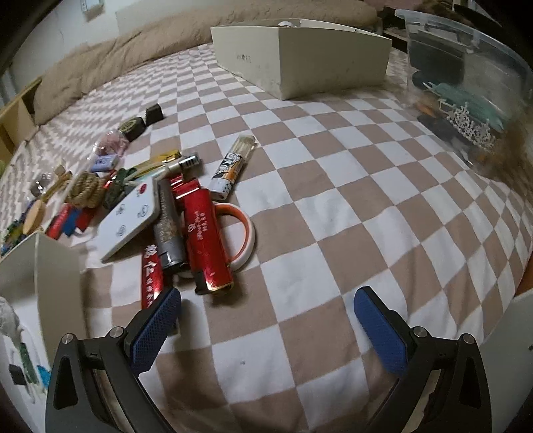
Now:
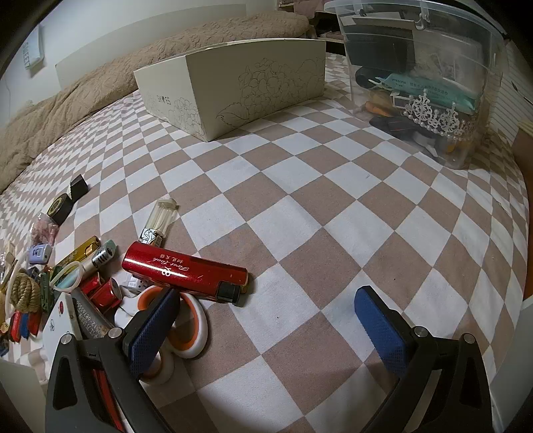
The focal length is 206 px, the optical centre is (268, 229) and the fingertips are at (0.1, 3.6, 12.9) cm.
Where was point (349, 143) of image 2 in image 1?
[397, 129]
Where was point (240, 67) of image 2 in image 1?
[320, 47]
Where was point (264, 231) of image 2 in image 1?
[327, 167]
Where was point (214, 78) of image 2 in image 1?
[298, 51]
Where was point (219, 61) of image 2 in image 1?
[304, 39]
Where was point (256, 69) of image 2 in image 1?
[332, 52]
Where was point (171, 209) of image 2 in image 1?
[250, 144]
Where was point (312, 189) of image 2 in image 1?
[365, 151]
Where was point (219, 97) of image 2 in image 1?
[299, 67]
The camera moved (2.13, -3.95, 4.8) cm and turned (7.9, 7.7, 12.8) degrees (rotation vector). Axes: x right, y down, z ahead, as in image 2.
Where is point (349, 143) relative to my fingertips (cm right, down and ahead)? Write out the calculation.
In image 1: (397, 129)
Lens distortion: too large to triangulate
Estimated depth ≈ 20.4 cm
Right of the camera ≈ 9.1 cm
Down from the camera ≈ -9.7 cm
From the fingertips = (right, down, depth) - fingertips = (9.1, -9.7, 20.4) - (0.1, 3.6, 12.9) = (9.0, -13.3, 7.5) cm
Between the fingers? no
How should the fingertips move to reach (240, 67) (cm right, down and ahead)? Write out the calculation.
In image 1: (320, 47)
Lens distortion: too large to triangulate
Estimated depth ≈ 18.9 cm
Right of the camera ≈ -3.4 cm
Down from the camera ≈ -19.5 cm
From the fingertips = (right, down, depth) - fingertips = (-3.4, -19.5, 18.9) - (0.1, 3.6, 12.9) = (-3.5, -23.1, 6.0) cm
Between the fingers? no
